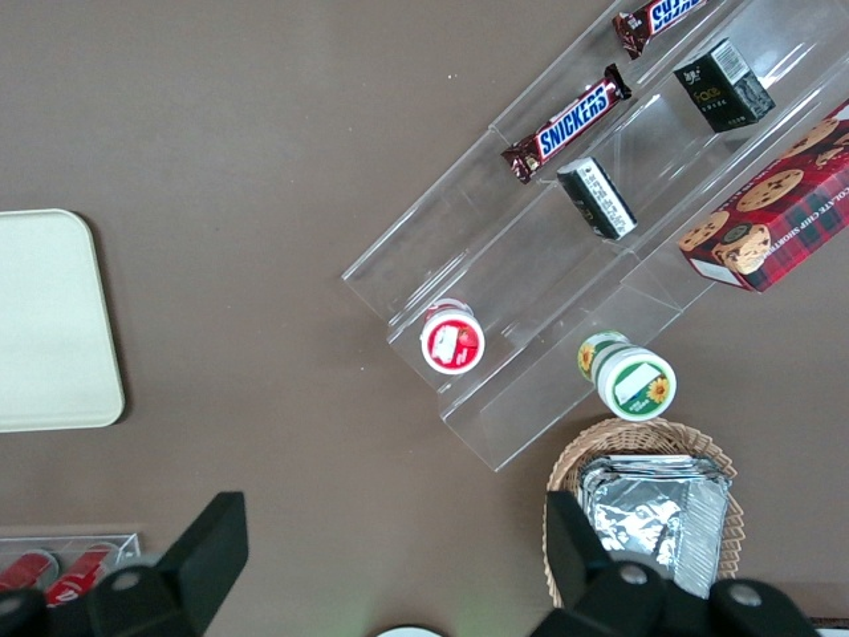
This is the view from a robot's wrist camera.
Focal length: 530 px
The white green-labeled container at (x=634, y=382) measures 4.9 centimetres across.
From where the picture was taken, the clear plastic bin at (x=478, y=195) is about 58.0 centimetres away.
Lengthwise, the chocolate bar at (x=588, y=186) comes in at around 7.0 centimetres.
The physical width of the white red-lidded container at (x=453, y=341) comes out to 5.0 centimetres.
